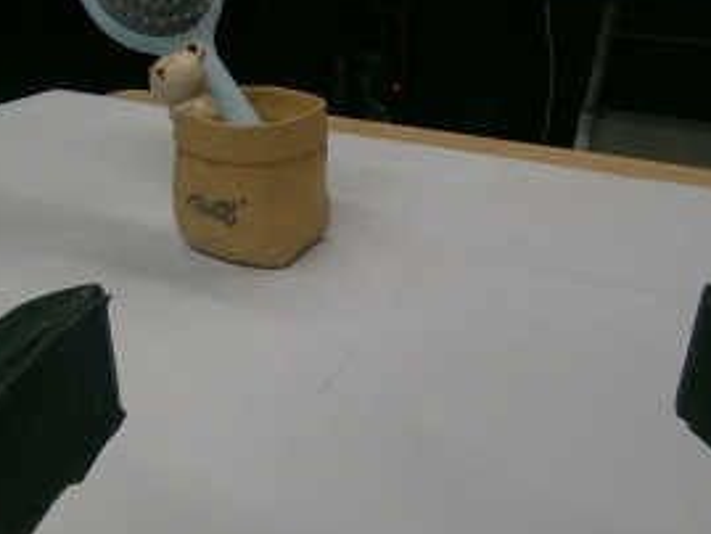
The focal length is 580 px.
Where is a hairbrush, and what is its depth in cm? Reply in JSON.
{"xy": [151, 6], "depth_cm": 28.0}
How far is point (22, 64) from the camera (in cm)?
109.6
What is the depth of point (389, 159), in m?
0.436
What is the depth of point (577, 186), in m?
0.383
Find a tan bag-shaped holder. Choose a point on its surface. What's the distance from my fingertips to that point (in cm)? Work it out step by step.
Where the fingertips would meet: at (393, 321), depth ≈ 11.2 cm
Tan bag-shaped holder: at (249, 167), depth ≈ 27.1 cm
Ahead = object depth - fingertip depth = 27.1 - 11.2 = 15.9 cm
Right of the fingertips ≈ -5.5 cm
Down from the fingertips ≈ -6.3 cm
Total distance = √(ahead² + right² + down²) = √(15.9² + (-5.5)² + (-6.3)²) = 18.0 cm
